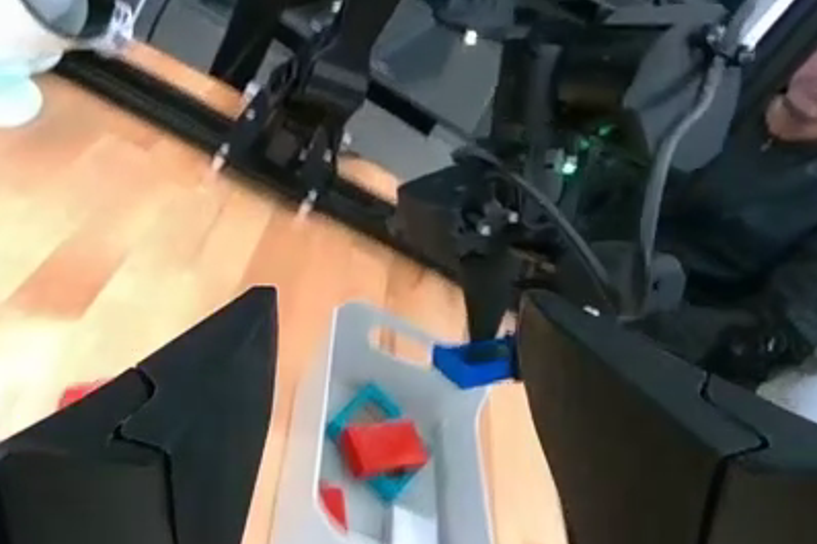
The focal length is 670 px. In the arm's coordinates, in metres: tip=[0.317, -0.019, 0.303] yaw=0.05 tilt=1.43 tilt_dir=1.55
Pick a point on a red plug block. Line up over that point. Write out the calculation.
Red plug block: pixel (380, 446)
Going straight down, the gripper lands: below the picture
Error right in the picture ≈ 0.172 m
Error up in the picture ≈ 0.249 m
Picture right, in the arm's axes = (cos(yaw), sin(yaw)) = (cos(0.05), sin(0.05)) = (0.999, 0.050)
Picture up, in the arm's axes = (-sin(yaw), cos(yaw)) = (-0.050, 0.999)
Move = error right × picture right + error up × picture up = 0.172 × (0.999, 0.050) + 0.249 × (-0.050, 0.999) = (0.159, 0.257) m
Target = tip + move = (0.317, -0.019) + (0.159, 0.257) = (0.476, 0.238) m
Distance to move = √(0.159² + 0.257²) = 0.302 m
Lined up to begin with (within 0.02 m)? 0.302 ≥ 0.02, so no
